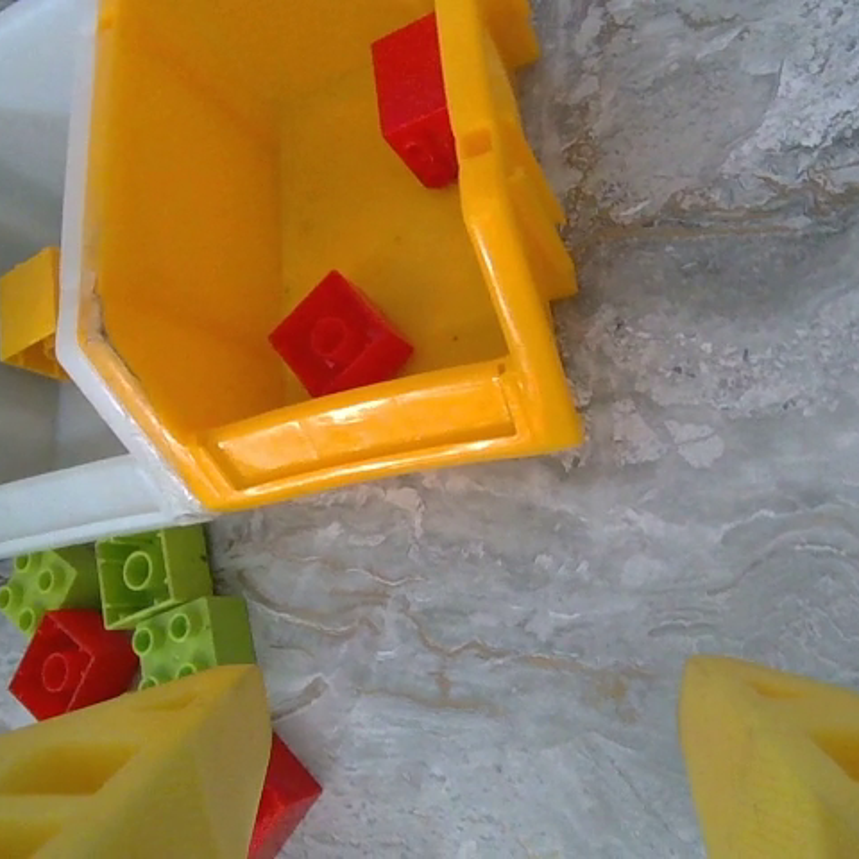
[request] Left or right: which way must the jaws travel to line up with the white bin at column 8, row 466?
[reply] left
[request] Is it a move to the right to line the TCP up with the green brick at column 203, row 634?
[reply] no
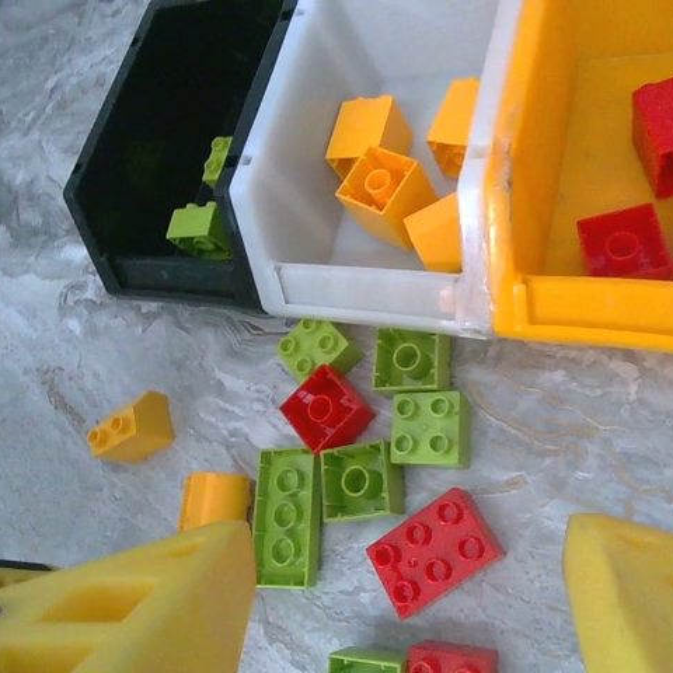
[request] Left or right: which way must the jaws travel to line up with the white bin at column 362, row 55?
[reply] left
